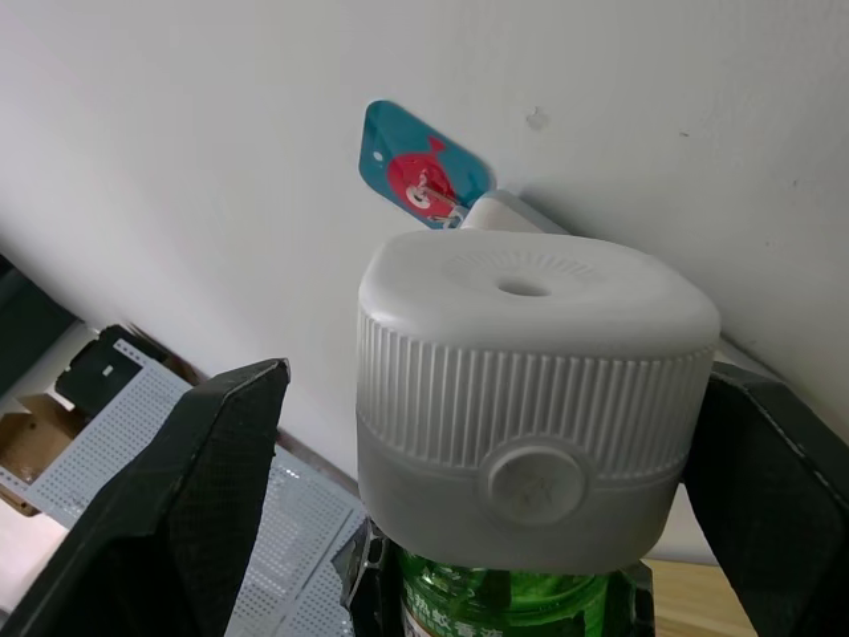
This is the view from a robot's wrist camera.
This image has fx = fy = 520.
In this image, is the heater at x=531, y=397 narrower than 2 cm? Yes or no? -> no
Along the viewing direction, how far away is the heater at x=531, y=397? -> 6.7 cm
